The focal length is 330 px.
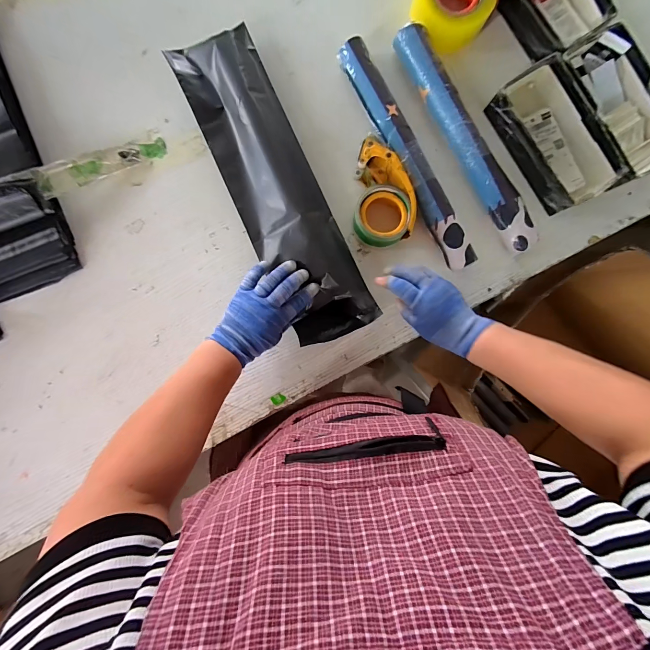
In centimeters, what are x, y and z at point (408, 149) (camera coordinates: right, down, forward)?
(12.5, -26.2, 48.6)

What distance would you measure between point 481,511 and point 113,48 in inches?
28.80

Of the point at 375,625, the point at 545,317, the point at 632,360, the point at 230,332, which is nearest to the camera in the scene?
the point at 375,625

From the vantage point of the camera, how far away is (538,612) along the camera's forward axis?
0.166m

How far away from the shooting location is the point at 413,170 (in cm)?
49.0

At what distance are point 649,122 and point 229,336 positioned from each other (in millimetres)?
709

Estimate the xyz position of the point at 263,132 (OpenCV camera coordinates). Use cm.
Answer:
(-9.0, -28.3, 47.7)

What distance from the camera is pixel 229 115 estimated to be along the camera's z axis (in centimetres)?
48.2

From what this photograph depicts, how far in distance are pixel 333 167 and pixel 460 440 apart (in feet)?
1.435

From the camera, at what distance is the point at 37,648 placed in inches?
7.38

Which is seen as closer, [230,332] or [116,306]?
[230,332]

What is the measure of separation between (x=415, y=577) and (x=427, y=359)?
37.73 inches

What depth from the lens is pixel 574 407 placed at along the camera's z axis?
0.346m

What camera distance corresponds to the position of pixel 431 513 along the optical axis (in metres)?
0.218

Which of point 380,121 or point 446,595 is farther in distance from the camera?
point 380,121

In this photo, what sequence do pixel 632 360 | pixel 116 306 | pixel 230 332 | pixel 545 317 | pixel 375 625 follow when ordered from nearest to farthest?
pixel 375 625, pixel 230 332, pixel 116 306, pixel 632 360, pixel 545 317

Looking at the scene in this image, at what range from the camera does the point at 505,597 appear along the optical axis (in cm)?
17.2

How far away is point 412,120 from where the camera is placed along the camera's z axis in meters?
0.528

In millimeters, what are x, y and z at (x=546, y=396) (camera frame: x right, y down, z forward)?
(253, 82, 373)

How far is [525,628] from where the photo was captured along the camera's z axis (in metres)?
0.161

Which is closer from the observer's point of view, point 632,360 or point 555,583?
point 555,583

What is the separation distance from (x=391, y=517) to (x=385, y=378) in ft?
3.768

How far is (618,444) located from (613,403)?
0.039 metres
